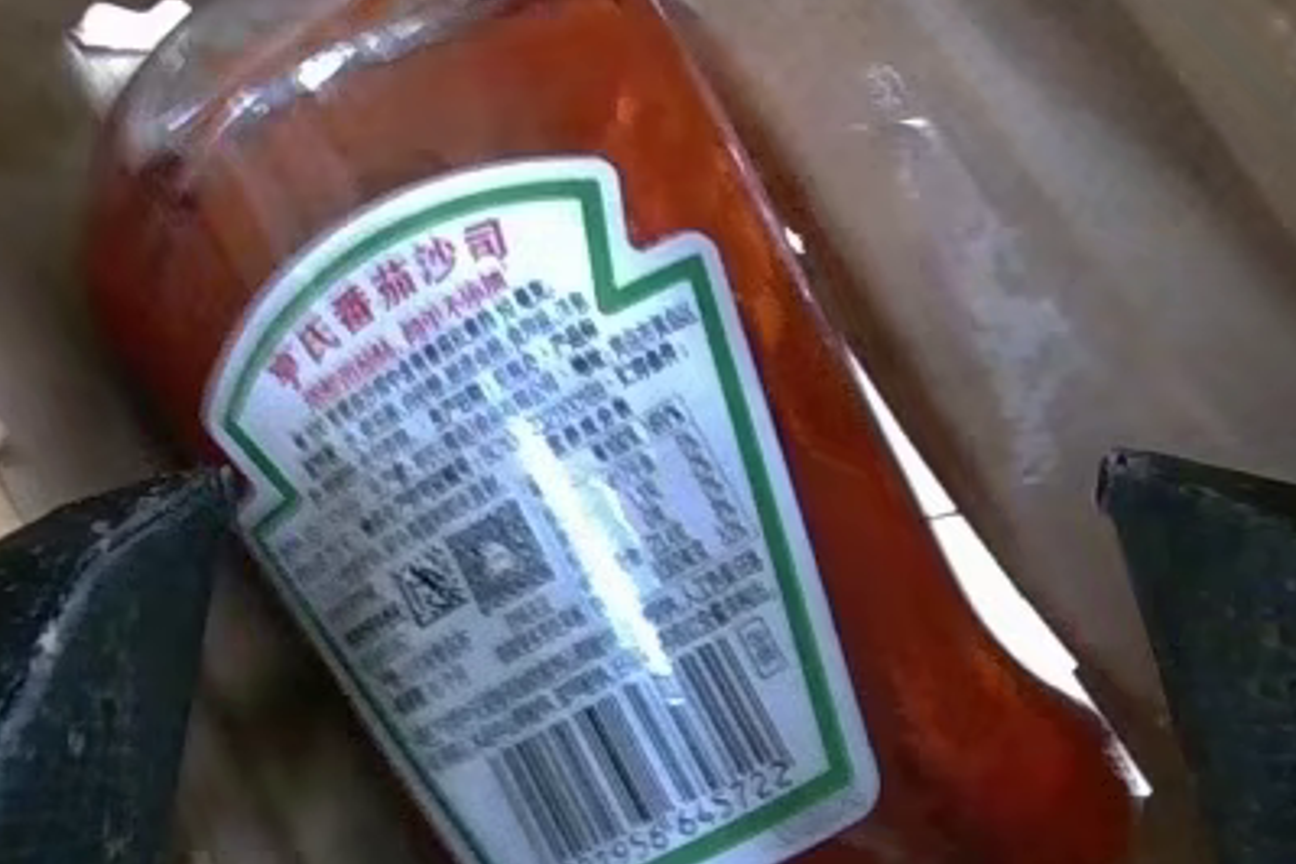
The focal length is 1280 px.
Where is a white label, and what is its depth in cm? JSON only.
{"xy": [495, 417], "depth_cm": 9.9}
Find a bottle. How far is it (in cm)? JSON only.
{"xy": [443, 261], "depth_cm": 9.9}
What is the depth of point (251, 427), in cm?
10.2
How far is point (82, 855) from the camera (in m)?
0.072
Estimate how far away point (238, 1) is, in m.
0.104
